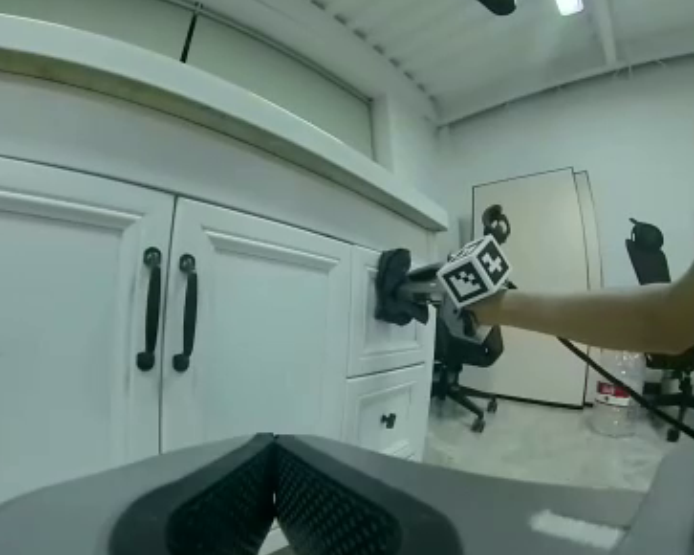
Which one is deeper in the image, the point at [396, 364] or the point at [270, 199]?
the point at [396, 364]
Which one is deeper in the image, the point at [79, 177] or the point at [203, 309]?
the point at [203, 309]
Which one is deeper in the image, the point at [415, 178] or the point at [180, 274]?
the point at [415, 178]
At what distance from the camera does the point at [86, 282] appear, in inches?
around 7.4 inches
